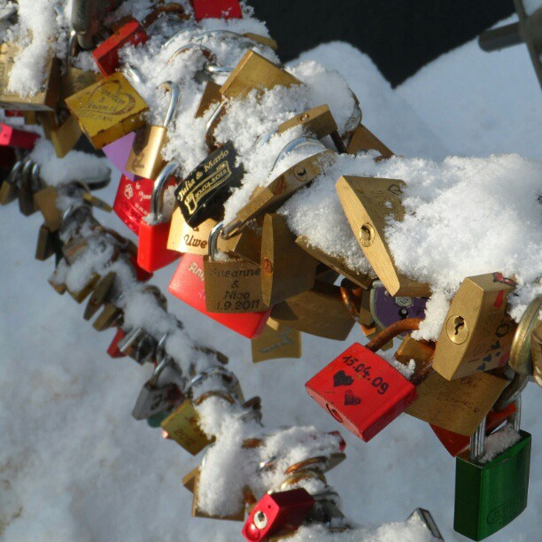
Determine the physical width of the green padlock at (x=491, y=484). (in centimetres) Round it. 3 centimetres
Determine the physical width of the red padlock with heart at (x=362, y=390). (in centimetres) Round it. 4 centimetres
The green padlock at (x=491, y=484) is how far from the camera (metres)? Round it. 0.52 metres
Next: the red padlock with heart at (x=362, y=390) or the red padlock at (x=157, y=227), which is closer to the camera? The red padlock with heart
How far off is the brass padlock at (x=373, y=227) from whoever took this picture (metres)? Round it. 0.49 metres
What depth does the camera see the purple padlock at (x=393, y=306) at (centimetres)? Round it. 55 centimetres
